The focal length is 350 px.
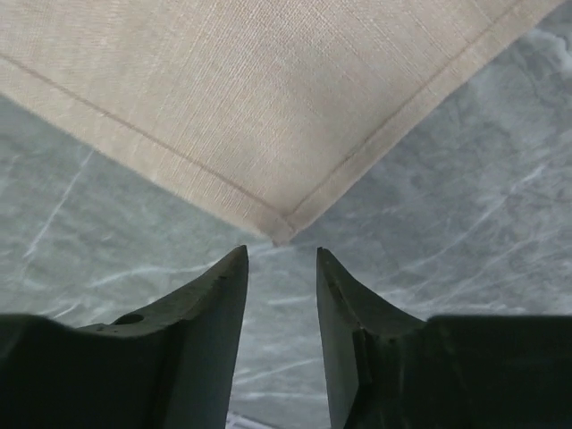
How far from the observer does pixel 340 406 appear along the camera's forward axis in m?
0.08

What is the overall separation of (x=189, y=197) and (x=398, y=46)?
105 millimetres

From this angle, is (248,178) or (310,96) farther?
(248,178)

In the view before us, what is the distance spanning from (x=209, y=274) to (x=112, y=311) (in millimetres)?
140

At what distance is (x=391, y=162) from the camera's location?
15.3cm

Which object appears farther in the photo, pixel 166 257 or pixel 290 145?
pixel 166 257

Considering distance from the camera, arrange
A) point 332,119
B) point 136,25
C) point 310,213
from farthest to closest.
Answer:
1. point 310,213
2. point 332,119
3. point 136,25

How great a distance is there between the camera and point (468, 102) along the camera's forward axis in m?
0.14

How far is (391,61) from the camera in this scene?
0.410 feet

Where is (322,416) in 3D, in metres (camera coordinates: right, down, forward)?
(0.028, 0.194, 0.331)

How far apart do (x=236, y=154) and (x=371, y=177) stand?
0.06m

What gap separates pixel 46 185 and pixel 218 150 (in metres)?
0.08

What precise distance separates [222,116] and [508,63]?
10.8 centimetres

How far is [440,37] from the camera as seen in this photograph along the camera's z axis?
120 mm

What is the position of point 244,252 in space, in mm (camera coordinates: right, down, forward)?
(-20, 17, 149)

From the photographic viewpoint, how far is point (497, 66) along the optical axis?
0.13m

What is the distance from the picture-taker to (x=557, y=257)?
7.82 inches

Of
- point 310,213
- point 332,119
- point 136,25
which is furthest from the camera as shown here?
point 310,213

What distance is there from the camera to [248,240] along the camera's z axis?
0.18m

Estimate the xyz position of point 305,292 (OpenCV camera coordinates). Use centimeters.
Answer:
(0.7, 4.8, 20.9)

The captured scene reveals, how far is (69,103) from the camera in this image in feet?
0.43

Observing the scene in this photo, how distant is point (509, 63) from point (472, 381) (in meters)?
0.14
